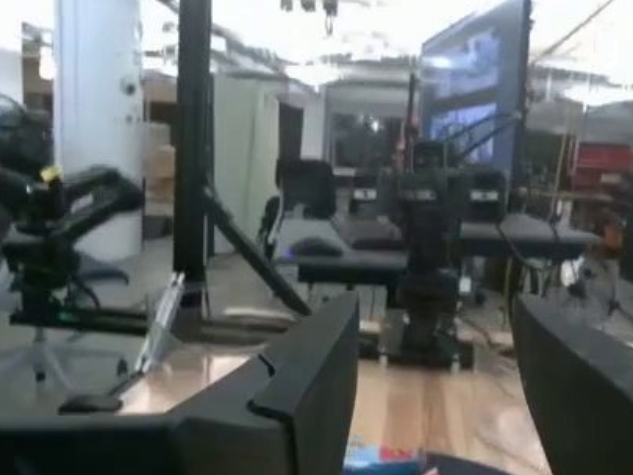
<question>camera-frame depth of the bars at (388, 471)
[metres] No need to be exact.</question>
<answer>0.5 meters</answer>
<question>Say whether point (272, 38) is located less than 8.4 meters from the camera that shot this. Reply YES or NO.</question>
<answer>YES</answer>
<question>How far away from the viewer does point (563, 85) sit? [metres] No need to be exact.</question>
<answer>4.4 meters</answer>
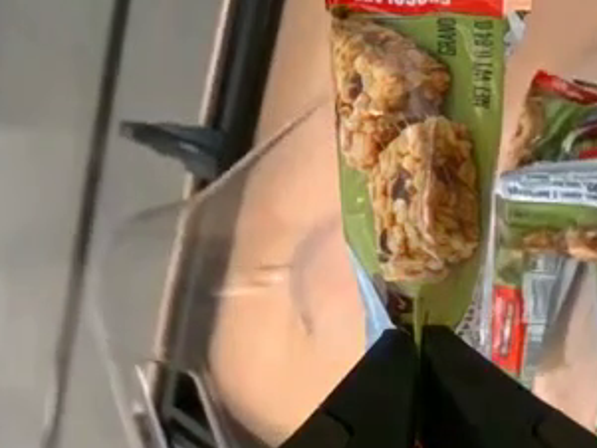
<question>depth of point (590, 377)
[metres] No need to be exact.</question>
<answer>0.2 meters</answer>
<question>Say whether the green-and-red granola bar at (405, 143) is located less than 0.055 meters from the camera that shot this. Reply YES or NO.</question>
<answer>NO</answer>
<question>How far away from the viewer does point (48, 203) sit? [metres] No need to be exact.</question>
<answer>2.1 meters</answer>
